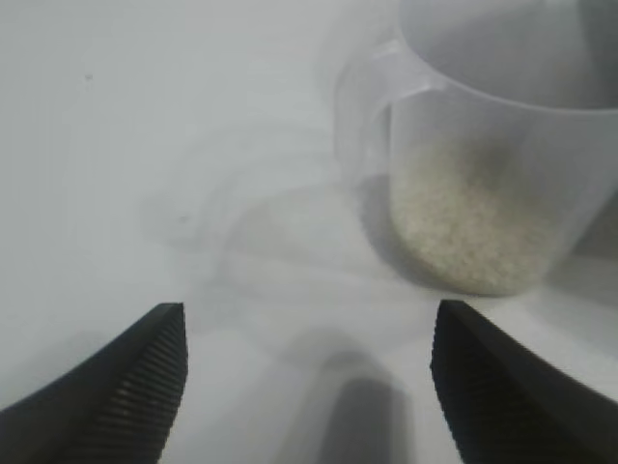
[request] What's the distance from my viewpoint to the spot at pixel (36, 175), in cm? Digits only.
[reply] 22.0
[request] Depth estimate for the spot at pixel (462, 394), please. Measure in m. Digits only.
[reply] 0.105
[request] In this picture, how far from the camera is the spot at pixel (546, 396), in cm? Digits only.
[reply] 7.8
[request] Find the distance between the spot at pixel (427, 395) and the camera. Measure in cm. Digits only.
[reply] 15.4
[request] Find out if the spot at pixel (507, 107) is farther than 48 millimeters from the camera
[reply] yes
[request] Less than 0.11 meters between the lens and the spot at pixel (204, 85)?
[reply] no
